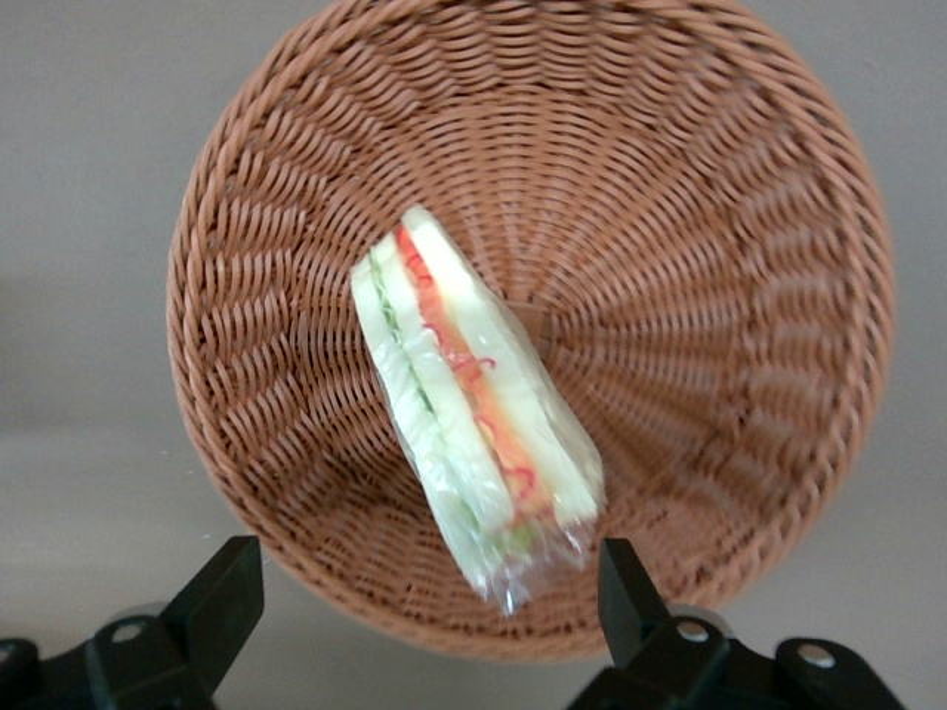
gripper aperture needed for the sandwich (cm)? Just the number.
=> 5.8
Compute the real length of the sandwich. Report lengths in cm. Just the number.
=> 13.9
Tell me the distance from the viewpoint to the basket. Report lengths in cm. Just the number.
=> 25.8
